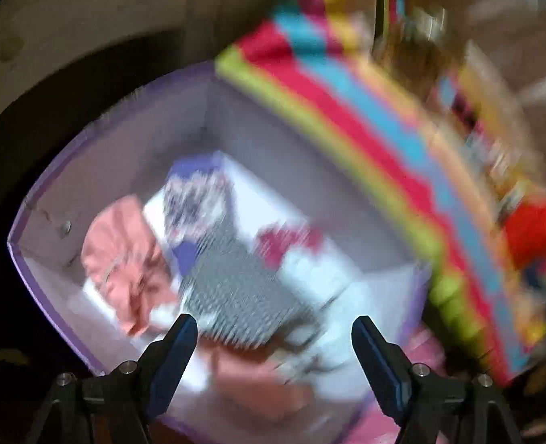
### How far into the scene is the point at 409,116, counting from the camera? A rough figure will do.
34 cm, roughly.

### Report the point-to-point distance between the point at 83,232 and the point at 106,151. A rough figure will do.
Roughly 9 cm.

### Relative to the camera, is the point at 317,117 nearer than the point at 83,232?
no

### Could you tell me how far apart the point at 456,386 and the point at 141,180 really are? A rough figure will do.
31 cm or so.

